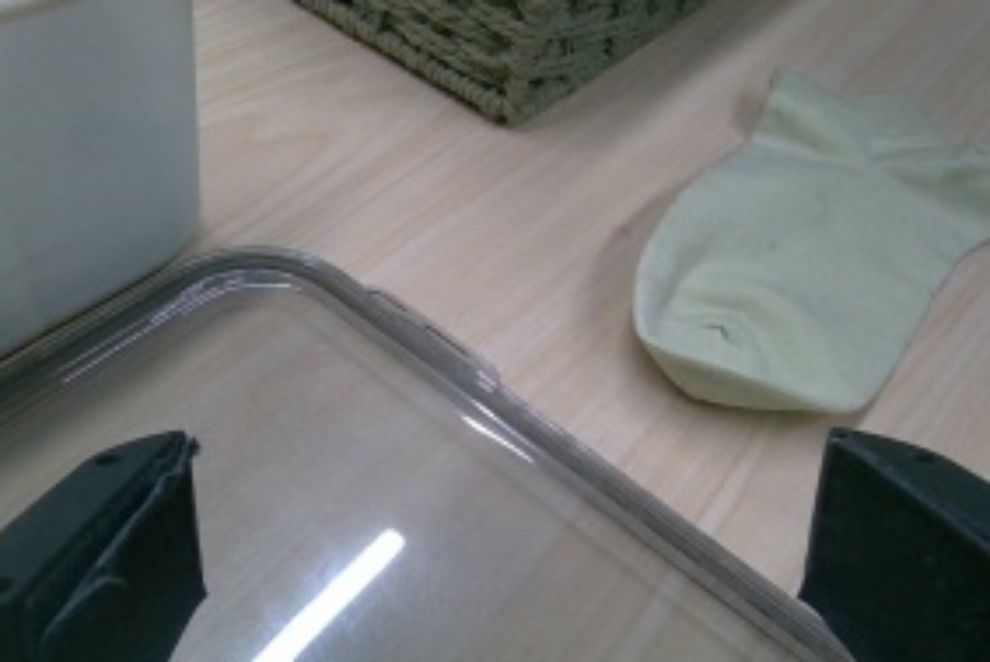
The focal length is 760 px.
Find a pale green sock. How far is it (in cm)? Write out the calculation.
Pixel: (809, 243)
Edge pixels: (722, 161), (918, 319)
Size in pixels = sqrt((918 - 722)^2 + (319 - 161)^2) = 252 px
Actual size ≈ 7.8 cm
Distance from the camera = focal length * actual size / size in pixels = 760 * 7.8 / 252 = 23.5 cm
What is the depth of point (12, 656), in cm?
6.1
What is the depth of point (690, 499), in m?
0.173
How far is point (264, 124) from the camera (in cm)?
22.9
